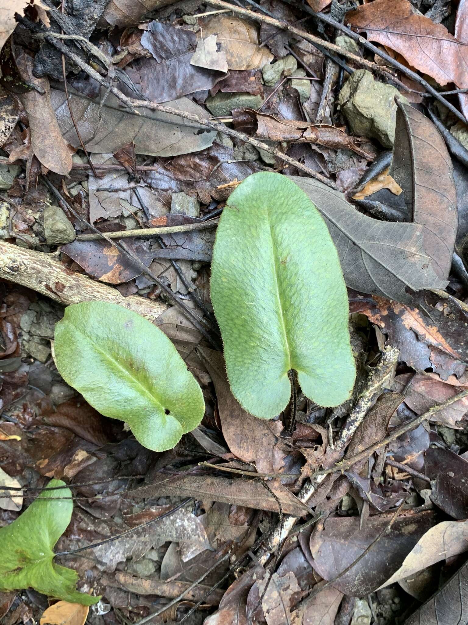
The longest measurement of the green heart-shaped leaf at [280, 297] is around 8.7 centimeters.
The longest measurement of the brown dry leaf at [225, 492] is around 7.7 centimeters.
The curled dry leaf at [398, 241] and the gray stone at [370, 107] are 5.9 centimeters apart.
